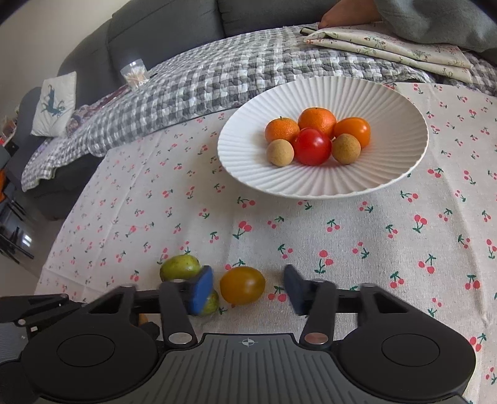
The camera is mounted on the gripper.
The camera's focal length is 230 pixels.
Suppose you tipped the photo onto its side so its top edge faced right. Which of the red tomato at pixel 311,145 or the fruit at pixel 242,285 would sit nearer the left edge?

the fruit

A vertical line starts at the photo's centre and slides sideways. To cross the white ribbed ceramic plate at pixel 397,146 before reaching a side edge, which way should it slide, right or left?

right

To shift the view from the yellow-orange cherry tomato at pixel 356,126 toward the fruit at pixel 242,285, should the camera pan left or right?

left

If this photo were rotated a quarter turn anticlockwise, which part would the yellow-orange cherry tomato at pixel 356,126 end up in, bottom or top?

top

